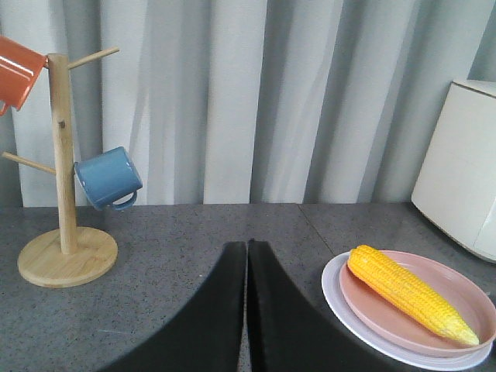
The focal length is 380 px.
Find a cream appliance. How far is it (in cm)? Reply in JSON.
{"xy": [453, 193], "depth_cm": 75.3}
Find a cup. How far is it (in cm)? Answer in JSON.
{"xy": [109, 177], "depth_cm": 50.4}
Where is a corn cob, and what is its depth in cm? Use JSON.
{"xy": [388, 278], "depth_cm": 51.6}
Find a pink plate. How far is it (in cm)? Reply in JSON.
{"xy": [381, 317], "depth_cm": 50.3}
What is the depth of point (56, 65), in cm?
43.8
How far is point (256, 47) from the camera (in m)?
0.628
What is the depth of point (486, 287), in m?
0.641
